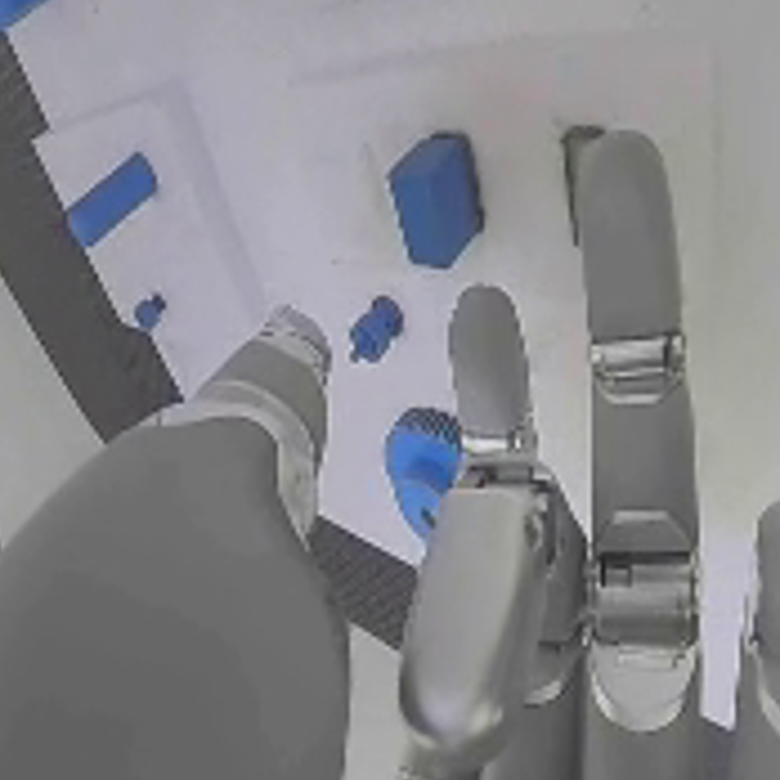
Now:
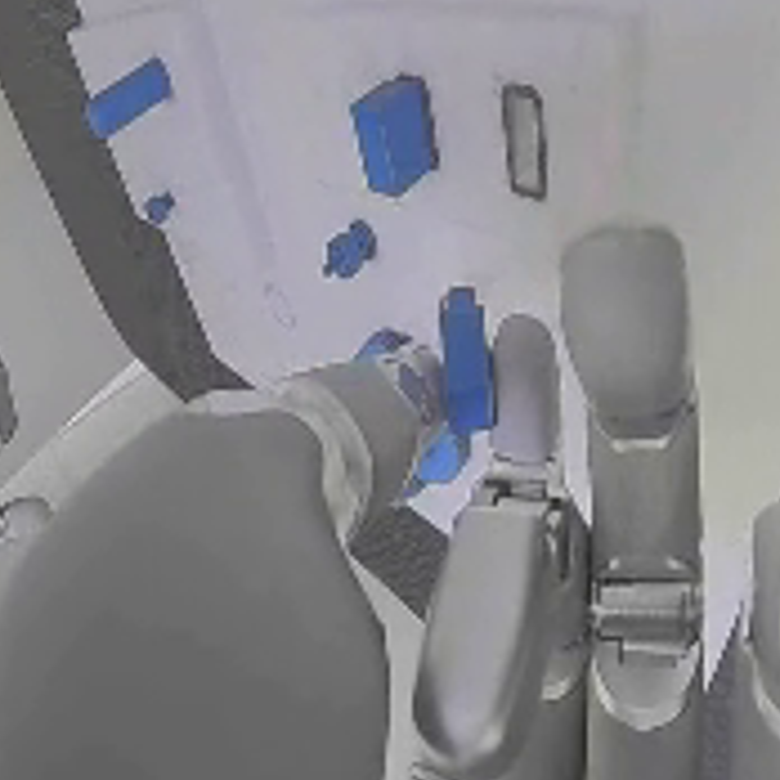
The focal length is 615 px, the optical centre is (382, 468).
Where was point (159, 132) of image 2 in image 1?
[146, 233]
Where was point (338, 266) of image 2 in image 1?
[364, 350]
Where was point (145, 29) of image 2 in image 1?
[124, 123]
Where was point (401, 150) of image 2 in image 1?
[437, 215]
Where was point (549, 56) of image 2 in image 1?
[617, 90]
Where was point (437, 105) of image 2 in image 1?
[481, 161]
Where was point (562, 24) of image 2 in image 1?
[632, 55]
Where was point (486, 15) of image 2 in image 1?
[541, 55]
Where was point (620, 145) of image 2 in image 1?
[702, 180]
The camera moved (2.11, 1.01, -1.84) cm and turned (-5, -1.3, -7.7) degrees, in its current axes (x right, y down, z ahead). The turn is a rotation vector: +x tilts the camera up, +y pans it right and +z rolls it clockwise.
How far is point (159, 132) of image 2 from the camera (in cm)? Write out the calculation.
Match in image 1: (146, 233)
Lens distortion: too large to triangulate
Depth ~ 27.1 cm
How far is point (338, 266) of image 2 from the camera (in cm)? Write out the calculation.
Match in image 1: (364, 350)
Lens distortion: too large to triangulate
Depth ~ 21.6 cm
